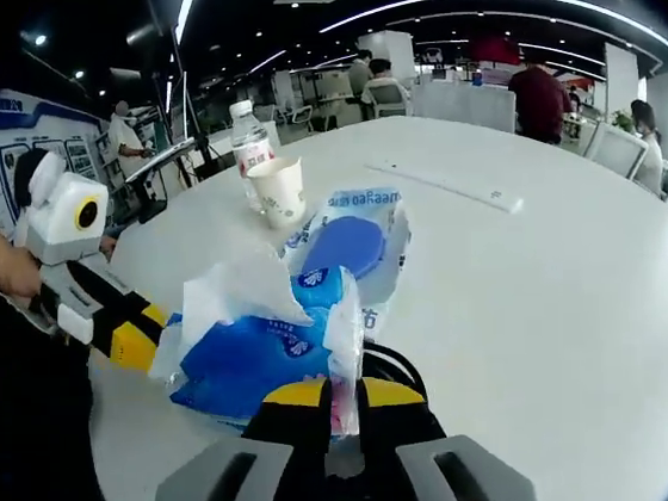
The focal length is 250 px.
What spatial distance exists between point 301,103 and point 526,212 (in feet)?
17.408

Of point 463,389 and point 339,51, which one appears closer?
point 463,389

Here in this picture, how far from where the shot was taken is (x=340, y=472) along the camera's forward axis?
103mm

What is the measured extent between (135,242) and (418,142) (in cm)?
73.9

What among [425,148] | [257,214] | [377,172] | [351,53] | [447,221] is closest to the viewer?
[447,221]

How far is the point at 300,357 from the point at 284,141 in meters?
4.492

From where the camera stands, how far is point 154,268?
0.331 meters

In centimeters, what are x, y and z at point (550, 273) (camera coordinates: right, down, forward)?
(22.0, 1.9, 18.5)

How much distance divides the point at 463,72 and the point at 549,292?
3615 millimetres

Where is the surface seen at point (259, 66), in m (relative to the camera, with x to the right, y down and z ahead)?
(-1.634, -4.050, 4.238)

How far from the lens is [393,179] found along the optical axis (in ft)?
1.340

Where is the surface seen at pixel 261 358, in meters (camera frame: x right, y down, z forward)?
(-0.038, 0.056, 0.120)

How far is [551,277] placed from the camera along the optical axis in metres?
0.181

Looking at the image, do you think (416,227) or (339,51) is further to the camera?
(339,51)

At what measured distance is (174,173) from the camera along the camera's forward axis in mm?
1534

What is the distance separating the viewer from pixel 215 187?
58.9 centimetres

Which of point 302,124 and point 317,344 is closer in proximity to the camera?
point 317,344

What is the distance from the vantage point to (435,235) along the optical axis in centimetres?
26.6

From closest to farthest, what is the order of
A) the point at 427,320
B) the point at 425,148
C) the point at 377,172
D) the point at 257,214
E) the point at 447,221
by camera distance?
the point at 427,320 → the point at 447,221 → the point at 257,214 → the point at 377,172 → the point at 425,148

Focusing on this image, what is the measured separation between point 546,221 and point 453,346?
25.1 cm

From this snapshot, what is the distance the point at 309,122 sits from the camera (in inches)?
174.10

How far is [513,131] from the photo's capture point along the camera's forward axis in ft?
2.613
